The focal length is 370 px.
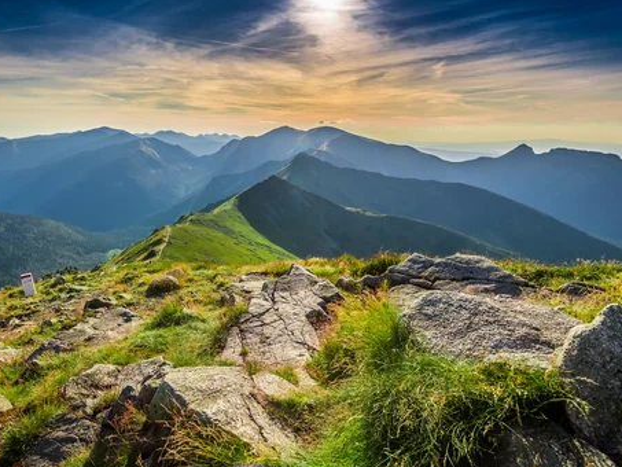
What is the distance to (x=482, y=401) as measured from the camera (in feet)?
14.9

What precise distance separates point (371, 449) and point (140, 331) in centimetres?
913

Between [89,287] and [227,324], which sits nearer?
[227,324]

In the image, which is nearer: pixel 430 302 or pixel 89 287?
pixel 430 302

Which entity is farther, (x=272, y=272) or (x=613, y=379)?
(x=272, y=272)

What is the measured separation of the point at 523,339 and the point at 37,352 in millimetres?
12001

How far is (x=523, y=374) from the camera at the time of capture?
15.3 feet

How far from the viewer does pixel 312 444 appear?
543 centimetres

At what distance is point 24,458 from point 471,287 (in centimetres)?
1230

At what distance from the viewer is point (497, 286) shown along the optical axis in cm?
1298

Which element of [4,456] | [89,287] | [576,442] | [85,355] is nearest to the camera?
[576,442]

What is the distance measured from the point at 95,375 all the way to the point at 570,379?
912 cm

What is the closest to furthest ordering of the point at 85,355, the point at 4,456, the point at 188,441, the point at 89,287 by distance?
the point at 188,441 → the point at 4,456 → the point at 85,355 → the point at 89,287

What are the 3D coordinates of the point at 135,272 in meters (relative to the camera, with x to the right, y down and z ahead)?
(-11.01, 2.51, 22.39)

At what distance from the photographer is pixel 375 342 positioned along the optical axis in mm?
6344

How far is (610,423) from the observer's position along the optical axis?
13.4ft

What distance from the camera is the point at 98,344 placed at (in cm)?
1095

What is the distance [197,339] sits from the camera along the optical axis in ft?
33.6

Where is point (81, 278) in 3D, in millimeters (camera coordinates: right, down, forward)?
(-14674, 2918, 22677)

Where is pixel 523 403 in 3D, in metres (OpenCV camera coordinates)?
(2.42, 1.95, 4.45)

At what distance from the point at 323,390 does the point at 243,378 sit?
147 centimetres

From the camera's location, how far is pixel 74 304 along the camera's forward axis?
52.3 feet

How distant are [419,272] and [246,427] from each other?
403 inches
